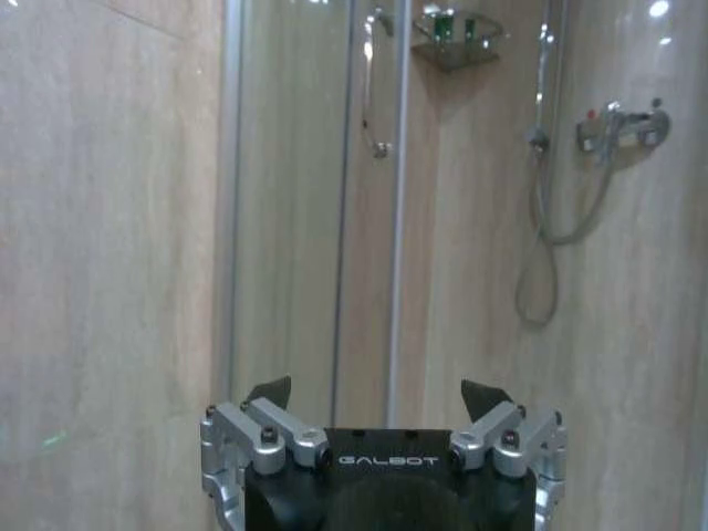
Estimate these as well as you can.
[request] Need to know the nearer one: the spot at pixel 387,332 or the spot at pixel 464,72.
[reply] the spot at pixel 387,332
[request] In this picture, how far from the camera is the spot at pixel 597,240? Give it in centimeters.
[reply] 103.2 cm
[request] From where this photo was taken, how far away is the spot at pixel 204,92? Give it in centimeters.
[reply] 77.4 cm
[request] Estimate depth: the spot at pixel 654,276. Give it in centimeters.
[reply] 94.8 cm
[request] how far the spot at pixel 273,306 from the spot at pixel 387,332
Give it in centimeters.
[reply] 27.4 cm
[request] How far back from the lens is the spot at pixel 273,306? Give it in centimeters.
[reply] 72.2 cm
